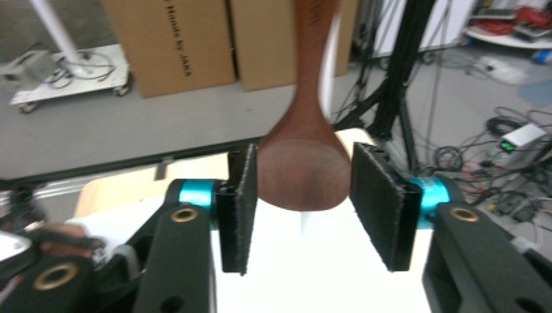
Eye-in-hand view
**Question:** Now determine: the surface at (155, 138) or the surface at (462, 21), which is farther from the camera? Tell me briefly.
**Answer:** The surface at (462, 21), I'd say.

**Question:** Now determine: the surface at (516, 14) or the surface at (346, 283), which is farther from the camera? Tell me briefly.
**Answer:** The surface at (516, 14), I'd say.

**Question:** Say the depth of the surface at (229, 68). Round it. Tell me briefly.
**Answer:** The camera is 1.8 meters from the surface at (229, 68).

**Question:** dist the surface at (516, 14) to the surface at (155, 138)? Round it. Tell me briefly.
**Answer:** Straight line: 2.4 meters.

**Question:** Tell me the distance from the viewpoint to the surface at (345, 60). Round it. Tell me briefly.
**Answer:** About 1.9 meters.

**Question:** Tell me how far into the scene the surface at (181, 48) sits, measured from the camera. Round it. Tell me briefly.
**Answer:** 1.7 meters.

